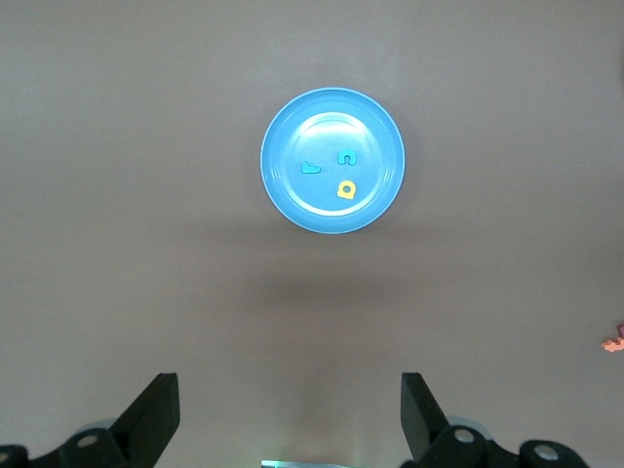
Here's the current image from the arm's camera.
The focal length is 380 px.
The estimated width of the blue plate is 19.7 centimetres.
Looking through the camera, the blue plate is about 53.4 centimetres away.
